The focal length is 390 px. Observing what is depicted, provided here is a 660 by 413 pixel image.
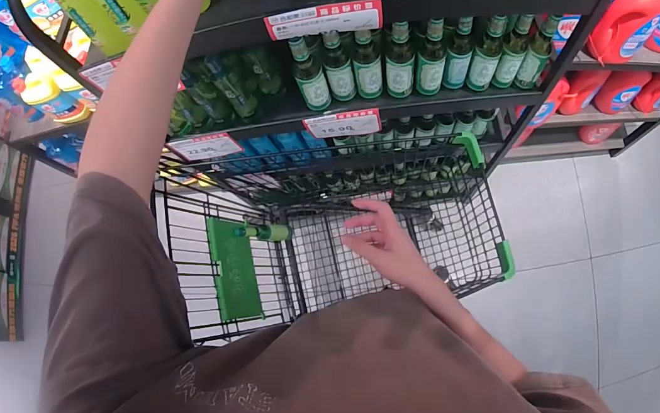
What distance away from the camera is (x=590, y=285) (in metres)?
1.298

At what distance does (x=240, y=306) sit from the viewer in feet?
3.019

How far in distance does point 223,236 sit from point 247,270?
119 mm

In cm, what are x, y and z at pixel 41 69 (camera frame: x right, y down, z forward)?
(-70.1, -31.1, 69.9)

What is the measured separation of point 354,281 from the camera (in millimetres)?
1157

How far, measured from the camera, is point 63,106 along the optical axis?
31.57 inches

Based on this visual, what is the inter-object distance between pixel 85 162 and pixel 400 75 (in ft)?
1.657

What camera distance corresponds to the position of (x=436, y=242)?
1090mm

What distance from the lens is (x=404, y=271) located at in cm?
46.6

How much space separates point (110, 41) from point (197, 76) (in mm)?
182

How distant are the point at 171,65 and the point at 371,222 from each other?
0.347 metres

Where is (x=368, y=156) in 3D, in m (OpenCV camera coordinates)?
(0.097, -0.126, 0.970)

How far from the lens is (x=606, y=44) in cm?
65.3

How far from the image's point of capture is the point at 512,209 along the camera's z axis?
152.0 cm

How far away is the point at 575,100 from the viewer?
3.193 feet

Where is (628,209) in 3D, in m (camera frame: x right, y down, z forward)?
(1.330, 0.041, 1.359)
